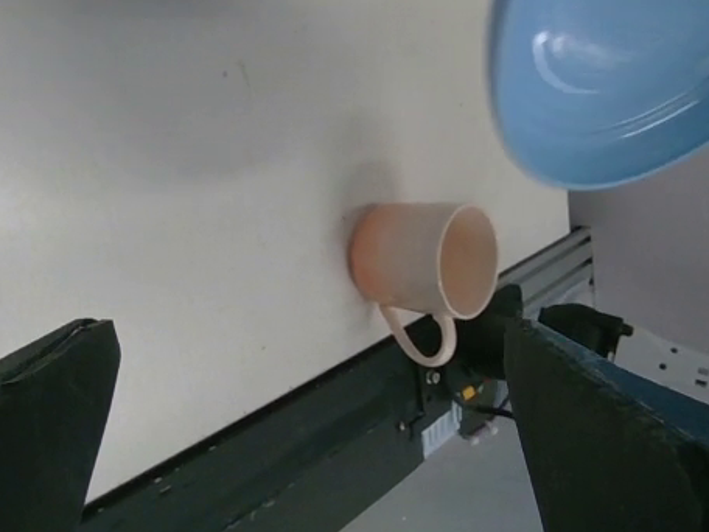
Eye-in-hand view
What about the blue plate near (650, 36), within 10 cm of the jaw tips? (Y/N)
N.

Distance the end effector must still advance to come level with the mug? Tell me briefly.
Around 22.9 cm to go.

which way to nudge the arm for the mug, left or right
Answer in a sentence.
I'm going with right.

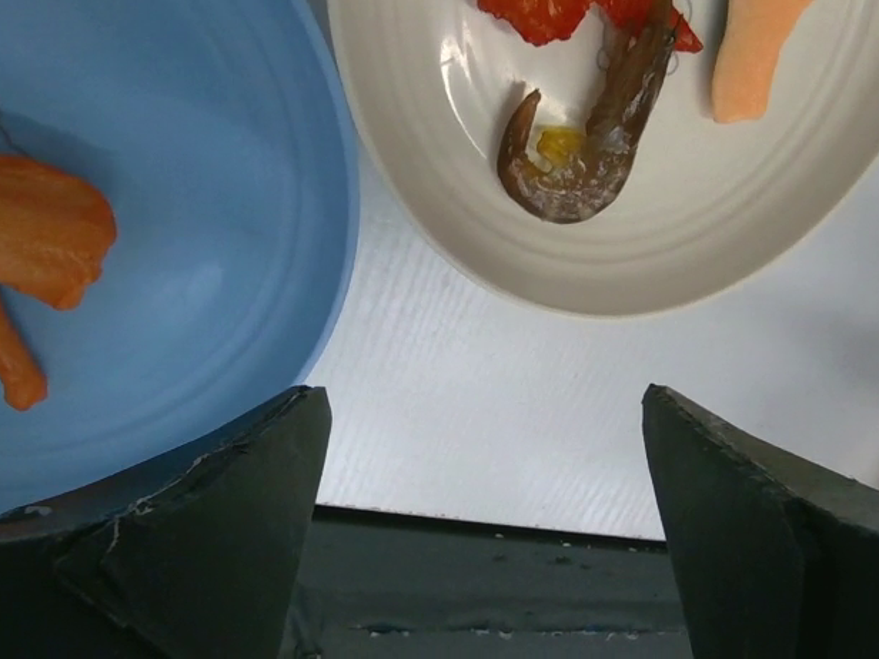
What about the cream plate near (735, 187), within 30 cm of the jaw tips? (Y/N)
Y.

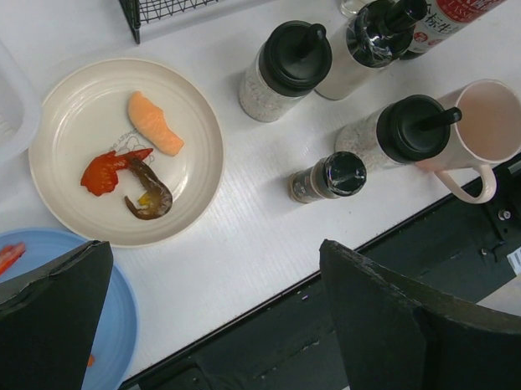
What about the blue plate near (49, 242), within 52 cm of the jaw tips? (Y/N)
Y.

